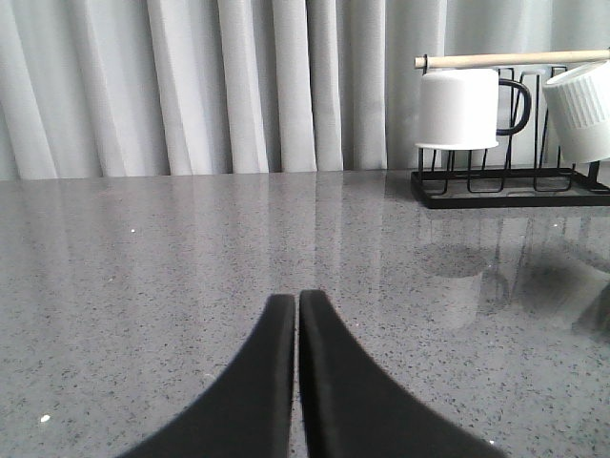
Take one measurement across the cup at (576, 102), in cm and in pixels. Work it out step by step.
True span ~ 10.8 cm
Endpoints: (576, 68), (576, 162)
Span in pixels = 162 - 68 = 94 px
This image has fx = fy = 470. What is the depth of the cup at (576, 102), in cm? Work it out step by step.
Depth = focal length * true span / span in pixels = 470 * 10.8 / 94 = 54.0 cm
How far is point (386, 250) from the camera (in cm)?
46.9
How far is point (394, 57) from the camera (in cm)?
74.8
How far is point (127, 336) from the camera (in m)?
0.34
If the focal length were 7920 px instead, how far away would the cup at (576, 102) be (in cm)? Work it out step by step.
Depth = focal length * true span / span in pixels = 7920 * 10.8 / 94 = 910.0 cm
